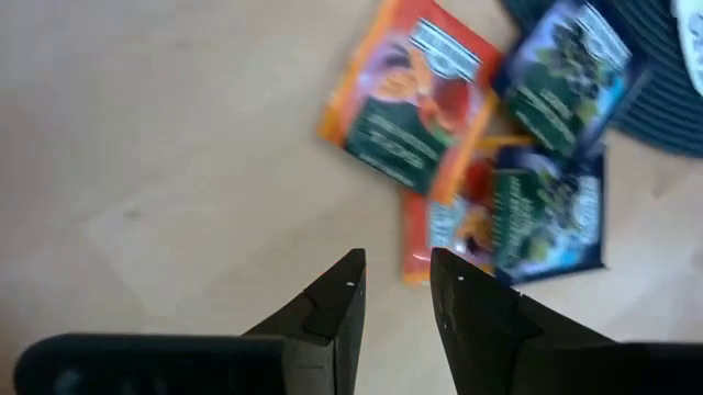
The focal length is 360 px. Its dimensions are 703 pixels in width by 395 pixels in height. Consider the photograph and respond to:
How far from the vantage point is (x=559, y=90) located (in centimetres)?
16.1

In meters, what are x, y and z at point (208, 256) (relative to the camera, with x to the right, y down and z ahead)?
(-0.059, 0.022, 0.142)

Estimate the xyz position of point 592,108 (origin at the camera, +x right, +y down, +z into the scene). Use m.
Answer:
(0.113, -0.044, 0.167)

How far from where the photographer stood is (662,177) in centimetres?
19.2

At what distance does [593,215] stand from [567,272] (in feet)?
0.10

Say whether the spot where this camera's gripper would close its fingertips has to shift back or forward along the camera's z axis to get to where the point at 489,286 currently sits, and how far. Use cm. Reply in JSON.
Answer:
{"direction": "back", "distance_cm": 3.3}

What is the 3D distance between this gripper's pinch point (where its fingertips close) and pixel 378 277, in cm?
5.2

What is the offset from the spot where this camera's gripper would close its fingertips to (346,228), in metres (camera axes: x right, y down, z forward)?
(-0.014, -0.007, 0.044)

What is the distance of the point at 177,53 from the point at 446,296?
0.13m

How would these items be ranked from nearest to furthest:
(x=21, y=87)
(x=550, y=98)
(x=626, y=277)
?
(x=21, y=87), (x=550, y=98), (x=626, y=277)

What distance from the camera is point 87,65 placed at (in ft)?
0.41

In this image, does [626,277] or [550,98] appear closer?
[550,98]

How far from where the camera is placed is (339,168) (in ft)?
0.49

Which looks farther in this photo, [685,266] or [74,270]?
[685,266]

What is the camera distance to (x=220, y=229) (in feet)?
0.47

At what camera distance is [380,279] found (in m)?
0.16

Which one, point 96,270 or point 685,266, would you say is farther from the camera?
point 685,266

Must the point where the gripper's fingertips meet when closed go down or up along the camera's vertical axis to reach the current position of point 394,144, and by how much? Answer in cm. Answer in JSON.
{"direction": "up", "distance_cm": 4.2}

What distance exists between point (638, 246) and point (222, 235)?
0.22 metres

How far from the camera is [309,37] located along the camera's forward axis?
14.1cm

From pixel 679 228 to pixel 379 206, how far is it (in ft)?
0.59

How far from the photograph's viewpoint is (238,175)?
14.1cm

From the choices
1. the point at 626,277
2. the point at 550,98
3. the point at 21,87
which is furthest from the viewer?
the point at 626,277

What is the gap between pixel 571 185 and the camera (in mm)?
170

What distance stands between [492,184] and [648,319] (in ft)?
0.46

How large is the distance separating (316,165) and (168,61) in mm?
67

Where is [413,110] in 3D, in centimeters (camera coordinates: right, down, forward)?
(2.5, -3.8, 14.8)
